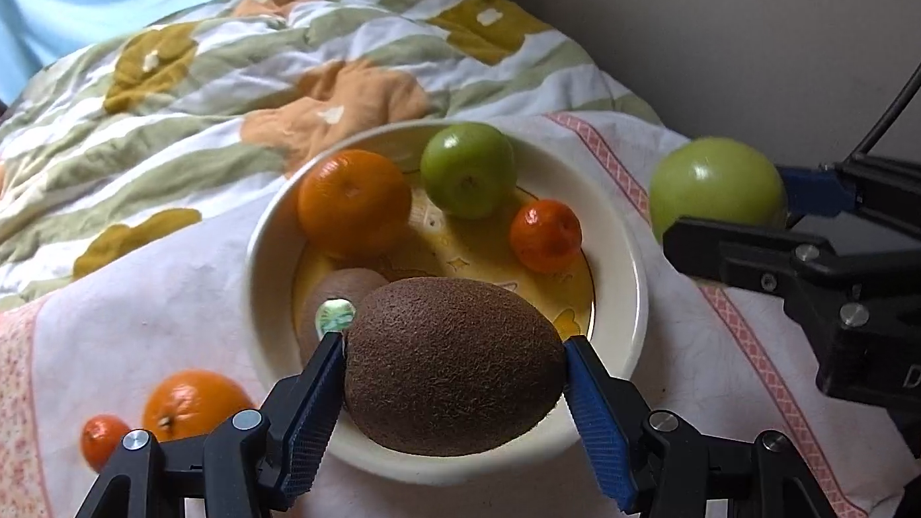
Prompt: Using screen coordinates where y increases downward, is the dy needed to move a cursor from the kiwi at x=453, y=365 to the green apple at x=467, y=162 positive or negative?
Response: negative

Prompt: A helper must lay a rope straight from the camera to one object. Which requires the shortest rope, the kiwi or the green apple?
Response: the kiwi

